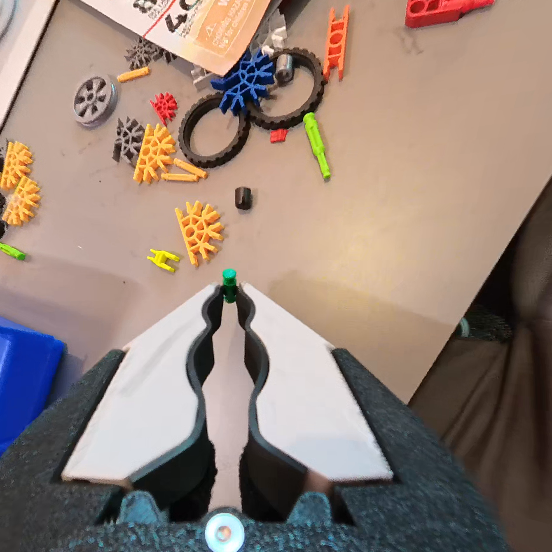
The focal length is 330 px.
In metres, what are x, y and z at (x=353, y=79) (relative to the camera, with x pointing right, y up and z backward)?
(0.038, 0.101, -0.200)

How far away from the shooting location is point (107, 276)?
20.8 cm

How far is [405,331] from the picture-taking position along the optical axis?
160 millimetres

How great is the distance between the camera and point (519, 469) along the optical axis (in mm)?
187

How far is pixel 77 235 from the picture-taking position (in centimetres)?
22.3

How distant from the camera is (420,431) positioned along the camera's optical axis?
0.07m

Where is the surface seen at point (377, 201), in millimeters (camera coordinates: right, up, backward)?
(48, 34, -179)

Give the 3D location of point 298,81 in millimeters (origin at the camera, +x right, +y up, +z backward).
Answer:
(10, 107, -208)

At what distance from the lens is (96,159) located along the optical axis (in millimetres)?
236

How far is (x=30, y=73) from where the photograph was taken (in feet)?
0.91

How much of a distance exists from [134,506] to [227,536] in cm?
1.7

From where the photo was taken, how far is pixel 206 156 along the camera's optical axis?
8.03 inches

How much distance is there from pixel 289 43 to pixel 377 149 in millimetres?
89

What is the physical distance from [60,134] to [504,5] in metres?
0.28

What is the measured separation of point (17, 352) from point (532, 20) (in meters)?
0.29

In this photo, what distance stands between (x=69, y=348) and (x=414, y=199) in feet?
0.73

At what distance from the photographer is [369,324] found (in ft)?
0.54
